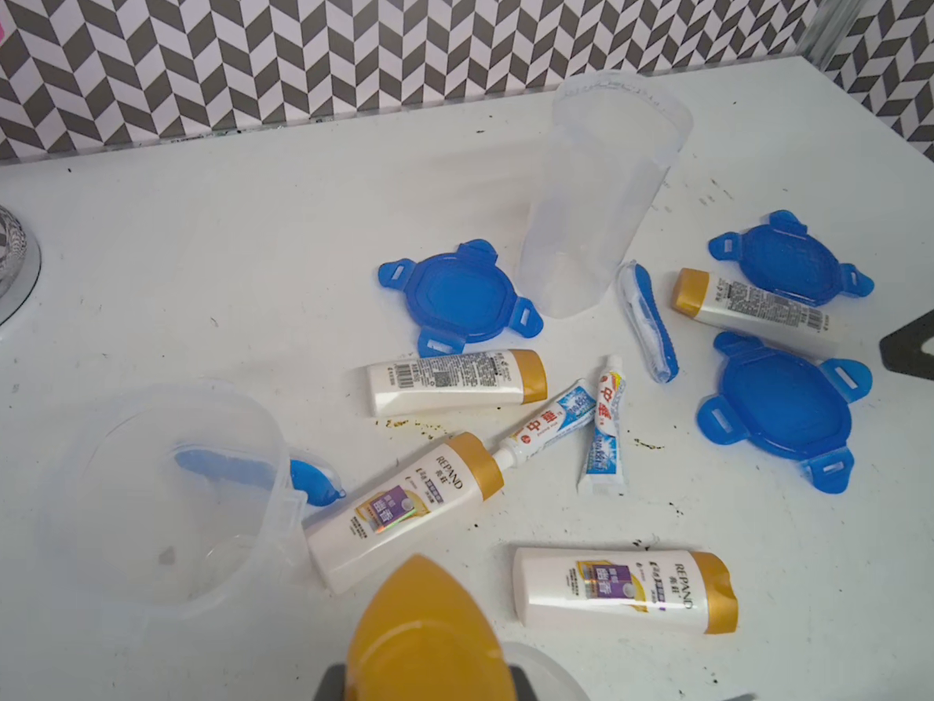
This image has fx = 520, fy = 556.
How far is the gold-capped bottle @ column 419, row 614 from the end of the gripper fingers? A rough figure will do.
0.02 meters
